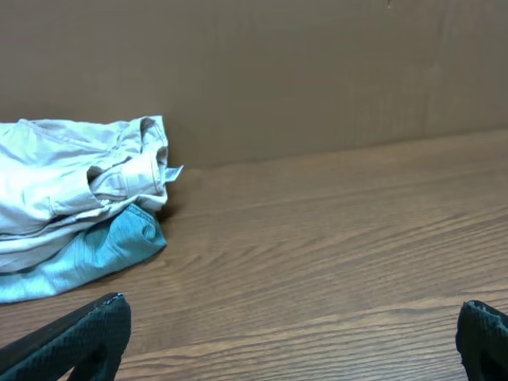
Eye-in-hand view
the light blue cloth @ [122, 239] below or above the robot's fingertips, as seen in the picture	above
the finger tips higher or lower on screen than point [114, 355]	higher
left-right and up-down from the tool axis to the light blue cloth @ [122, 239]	left: 0.183m, then down: 0.132m
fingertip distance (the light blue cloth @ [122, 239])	0.321m
